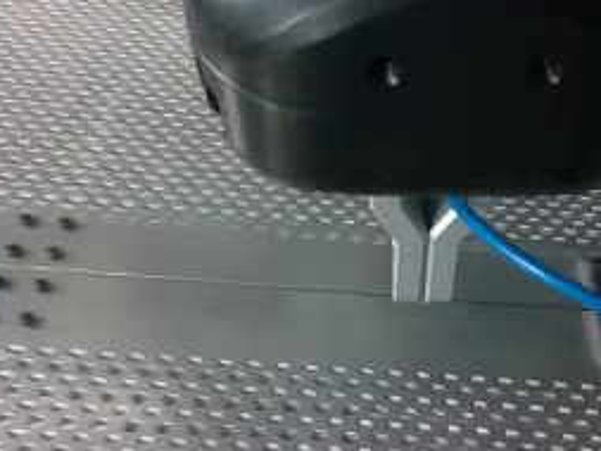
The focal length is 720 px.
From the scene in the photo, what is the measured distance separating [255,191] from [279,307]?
0.122 metres

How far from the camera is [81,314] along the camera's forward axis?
1.744ft

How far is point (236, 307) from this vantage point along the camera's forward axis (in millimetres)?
539

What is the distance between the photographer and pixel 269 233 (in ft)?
1.923

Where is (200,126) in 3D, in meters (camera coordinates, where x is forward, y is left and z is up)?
(0.669, 0.089, 0.089)

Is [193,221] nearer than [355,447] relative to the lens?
No

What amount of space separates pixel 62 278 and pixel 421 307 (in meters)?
0.267

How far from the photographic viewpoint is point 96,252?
22.41 inches

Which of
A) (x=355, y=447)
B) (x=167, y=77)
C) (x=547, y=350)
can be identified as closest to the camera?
(x=355, y=447)

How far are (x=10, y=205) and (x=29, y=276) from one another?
0.076m

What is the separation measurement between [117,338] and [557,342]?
319mm

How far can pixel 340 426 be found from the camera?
47.8cm

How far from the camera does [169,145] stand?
25.64 inches

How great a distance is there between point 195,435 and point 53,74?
1.304 ft

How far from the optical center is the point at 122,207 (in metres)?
0.602

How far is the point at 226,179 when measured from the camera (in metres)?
0.626

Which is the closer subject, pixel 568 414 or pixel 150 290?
pixel 568 414

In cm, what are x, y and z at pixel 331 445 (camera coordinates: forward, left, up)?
(46.8, -2.0, -14.4)

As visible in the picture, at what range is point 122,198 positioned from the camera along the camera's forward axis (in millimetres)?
608

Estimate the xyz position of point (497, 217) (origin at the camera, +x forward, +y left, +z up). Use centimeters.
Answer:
(60.6, -16.9, 0.7)

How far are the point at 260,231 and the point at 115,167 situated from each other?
141 millimetres

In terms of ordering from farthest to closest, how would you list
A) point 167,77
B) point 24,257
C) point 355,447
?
point 167,77
point 24,257
point 355,447

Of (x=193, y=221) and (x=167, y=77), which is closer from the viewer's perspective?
(x=193, y=221)
